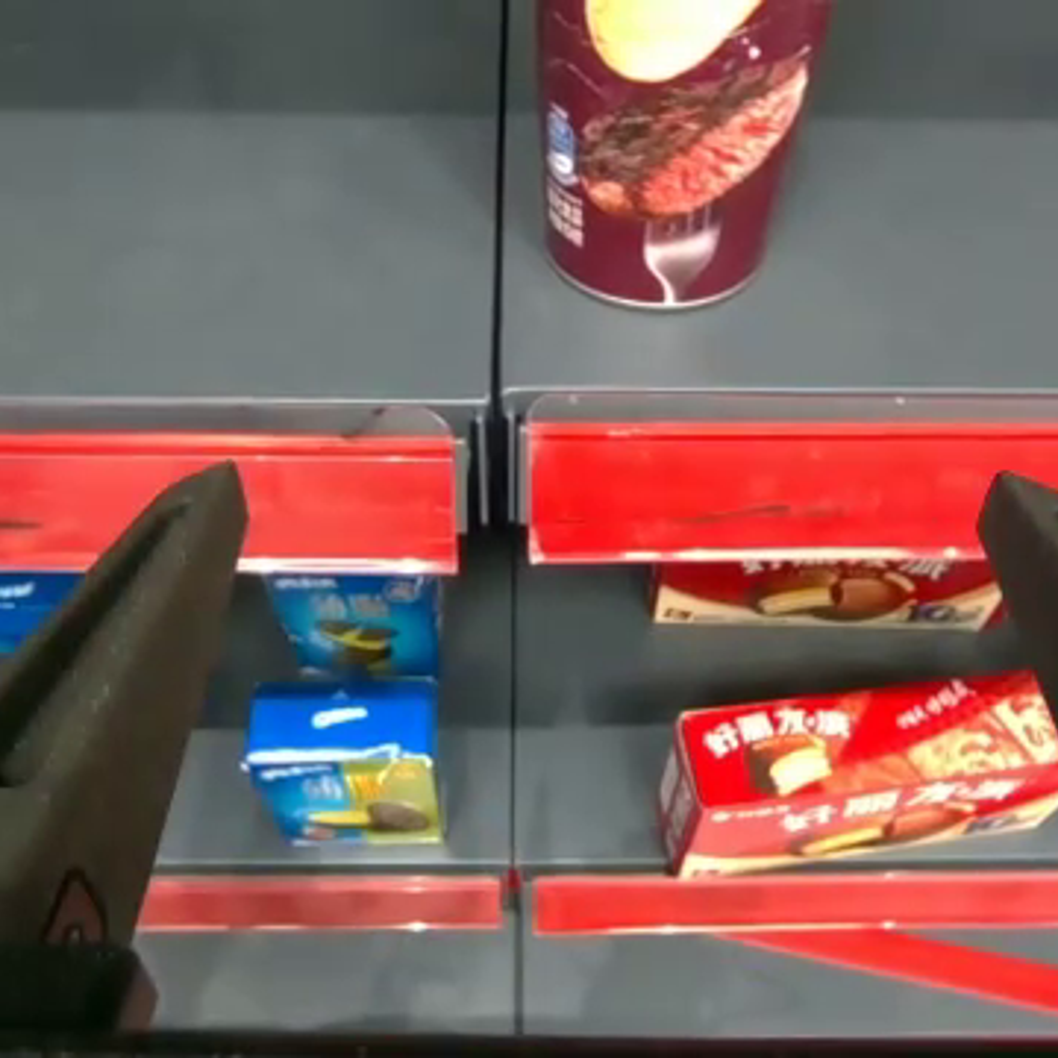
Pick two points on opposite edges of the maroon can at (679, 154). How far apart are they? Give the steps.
Physical size ≈ 6.8 cm
Opposite edges: (545, 154), (786, 154)
Apparent size = 786 - 545 = 241 px
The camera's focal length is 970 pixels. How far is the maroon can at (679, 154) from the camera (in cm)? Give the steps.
Distance = focal length × physical size / apparent size = 970 × 6.8 / 241 = 27.4 cm
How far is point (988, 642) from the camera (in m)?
0.710
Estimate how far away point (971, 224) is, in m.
0.333
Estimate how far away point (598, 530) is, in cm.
29.1
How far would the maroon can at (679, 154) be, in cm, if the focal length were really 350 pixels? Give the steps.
Distance = focal length × physical size / apparent size = 350 × 6.8 / 241 = 9.9 cm
